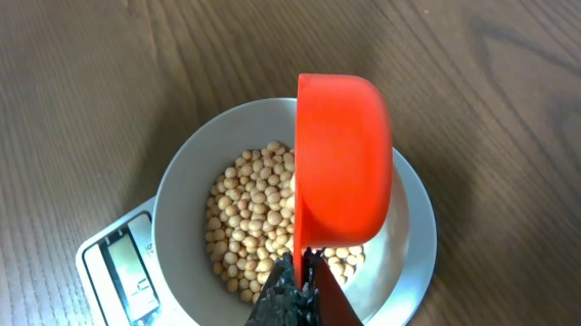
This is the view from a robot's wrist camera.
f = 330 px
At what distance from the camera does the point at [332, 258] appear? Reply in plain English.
The z-distance from the camera to the point at [332, 258] is 0.181 meters.

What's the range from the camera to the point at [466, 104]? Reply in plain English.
Along the camera's viewing axis, the point at [466, 104] is 0.258 meters out.

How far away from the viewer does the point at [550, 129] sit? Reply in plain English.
Seen from the camera, the point at [550, 129] lies at a depth of 0.247 meters.

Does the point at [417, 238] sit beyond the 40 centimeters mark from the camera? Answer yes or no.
no

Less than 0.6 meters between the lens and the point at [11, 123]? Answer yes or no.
yes

